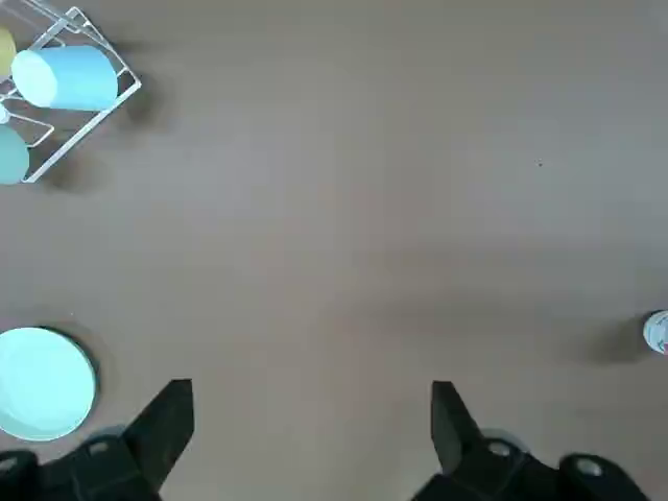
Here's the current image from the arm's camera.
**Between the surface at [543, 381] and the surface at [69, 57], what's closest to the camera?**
the surface at [69, 57]

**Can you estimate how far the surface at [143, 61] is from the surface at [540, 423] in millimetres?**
831 mm

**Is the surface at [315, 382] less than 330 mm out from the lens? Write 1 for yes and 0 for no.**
0

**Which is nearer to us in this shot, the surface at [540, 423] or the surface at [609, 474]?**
the surface at [609, 474]

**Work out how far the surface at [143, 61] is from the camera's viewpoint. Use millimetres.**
586 mm

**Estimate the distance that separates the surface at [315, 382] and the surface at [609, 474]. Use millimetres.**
588 mm

